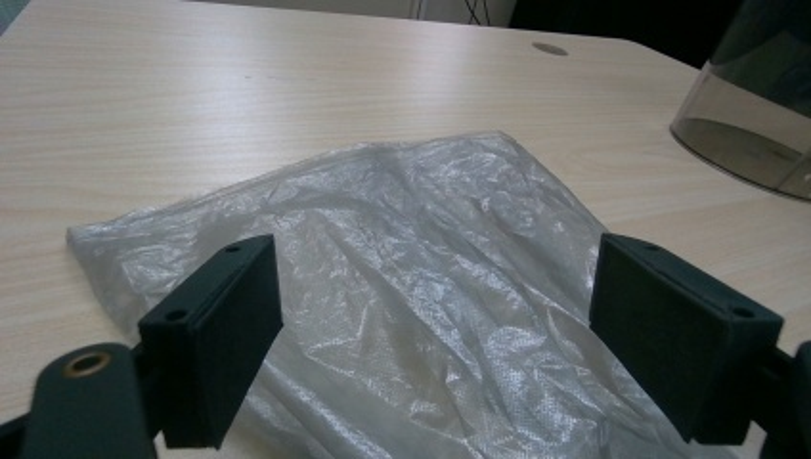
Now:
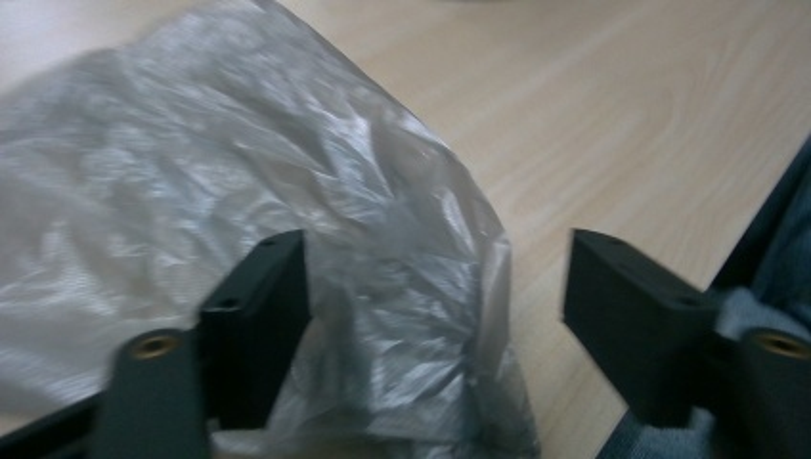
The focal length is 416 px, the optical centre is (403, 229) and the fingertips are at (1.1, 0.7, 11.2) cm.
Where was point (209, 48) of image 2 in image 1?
[471, 172]
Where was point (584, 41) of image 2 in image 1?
out of view
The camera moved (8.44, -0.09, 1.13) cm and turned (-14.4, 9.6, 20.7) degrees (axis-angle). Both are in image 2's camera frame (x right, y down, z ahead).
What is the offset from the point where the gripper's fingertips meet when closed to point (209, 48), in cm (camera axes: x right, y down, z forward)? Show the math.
In image 1: (471, 172)
Lens distortion: small
With the camera's turn undone = (471, 172) rotated by (14.4, -9.6, -20.7) degrees = (359, 53)
Disparity in x = 359 - 209 = 150 px
Pixels from centre = 359 - 403 = -44 px
Depth = (focal length × move right - pixels from centre × move ahead) / disparity = (416 × 8.44 - (-44) × 1.13) / 150 = (3511.04 - (-49.72)) / 150 = 3560.76 / 150 = 23.7 cm
Right of the camera ≈ -11.2 cm
Down from the camera ≈ -10.4 cm
Offset = (right, down, depth) - fingertips = (-11.2, -10.4, 23.7) - (1.1, 0.7, 11.2) = (-12.3, -11.1, 12.5) cm
If I closed now, would that point be between the fingertips? no
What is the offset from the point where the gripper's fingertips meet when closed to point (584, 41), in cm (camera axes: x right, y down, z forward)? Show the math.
In image 1: out of view, so can't triangulate
Depth ≈ 25.6 cm
Right of the camera ≈ 11.3 cm
Down from the camera ≈ -11.7 cm
Offset = (right, down, depth) - fingertips = (11.3, -11.7, 25.6) - (1.1, 0.7, 11.2) = (10.2, -12.4, 14.4) cm
If I closed now, would that point be between the fingertips? no
